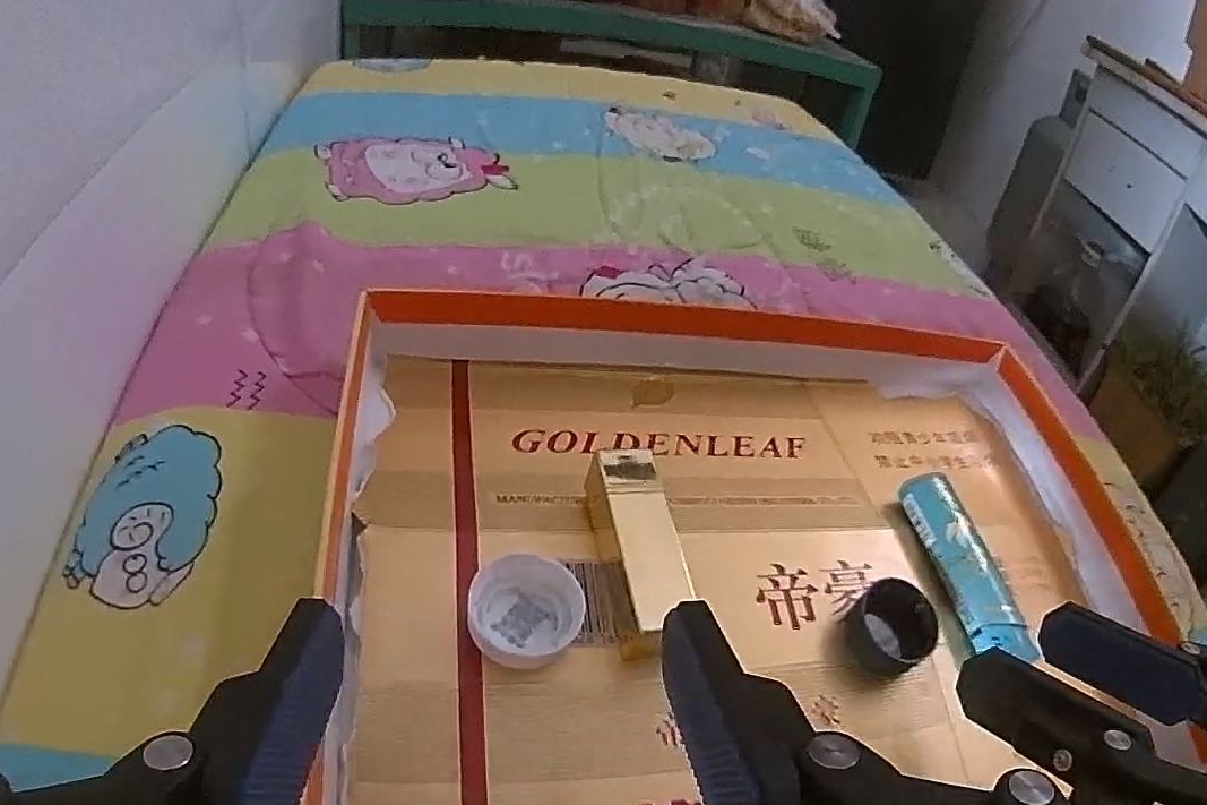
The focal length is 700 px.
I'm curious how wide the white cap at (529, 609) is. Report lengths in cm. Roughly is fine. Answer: Around 3 centimeters across.
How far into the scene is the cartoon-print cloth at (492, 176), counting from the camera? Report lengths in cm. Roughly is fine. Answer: The depth is 40 centimeters.
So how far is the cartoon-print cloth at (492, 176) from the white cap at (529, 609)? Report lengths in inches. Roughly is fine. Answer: About 12 inches.
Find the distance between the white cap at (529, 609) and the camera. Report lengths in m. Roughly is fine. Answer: Depth: 0.18 meters.
